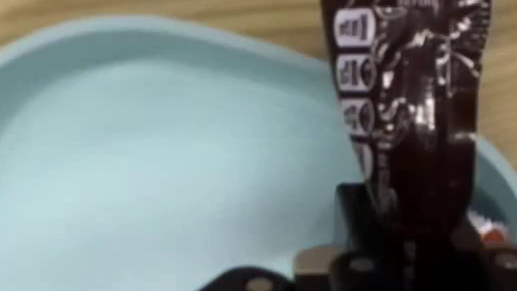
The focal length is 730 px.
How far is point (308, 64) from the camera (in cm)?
20.8
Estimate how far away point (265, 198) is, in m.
0.23
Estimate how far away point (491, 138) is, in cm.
23.0
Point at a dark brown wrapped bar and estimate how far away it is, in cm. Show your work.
Pixel: (415, 74)
Edge pixels: (330, 61), (479, 82)
Span in the image = sqrt((479 - 330)^2 + (82 - 61)^2) = 150 px
True span ≈ 2.9 cm
Distance from the camera = focal length * true span / span in the image = 730 * 2.9 / 150 = 14.1 cm
